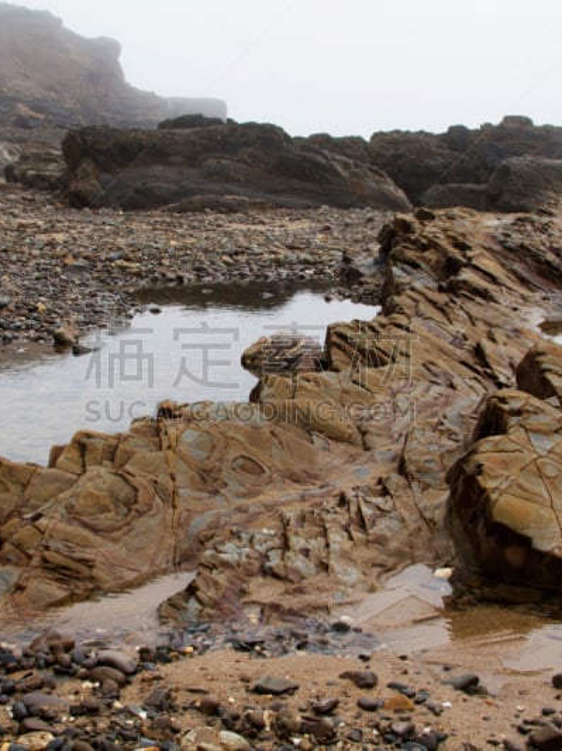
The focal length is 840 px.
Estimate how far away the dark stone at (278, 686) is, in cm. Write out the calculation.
Endpoints: (253, 683), (298, 689)
True span: about 25.3 cm
Span in pixels = sqrt((298 - 253)^2 + (689 - 683)^2) = 45 px
Distance from the camera = focal length * true span / span in pixels = 840 * 25.3 / 45 = 472.3 cm
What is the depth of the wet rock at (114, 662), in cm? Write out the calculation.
Endpoints: (96, 653), (137, 668)
True span: about 25.7 cm
Span in pixels = sqrt((137 - 96)^2 + (668 - 653)^2) = 44 px
Distance from the camera = focal length * true span / span in pixels = 840 * 25.7 / 44 = 490.6 cm
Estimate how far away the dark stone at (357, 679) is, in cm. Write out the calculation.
Endpoints: (339, 677), (378, 677)
True span: about 22.0 cm
Span in pixels = 378 - 339 = 39 px
Distance from the camera = focal length * true span / span in pixels = 840 * 22.0 / 39 = 473.8 cm
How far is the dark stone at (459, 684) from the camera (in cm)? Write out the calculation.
Endpoints: (444, 684), (480, 678)
True span: about 20.6 cm
Span in pixels = sqrt((480 - 444)^2 + (684 - 678)^2) = 36 px
Distance from the camera = focal length * true span / span in pixels = 840 * 20.6 / 36 = 480.7 cm
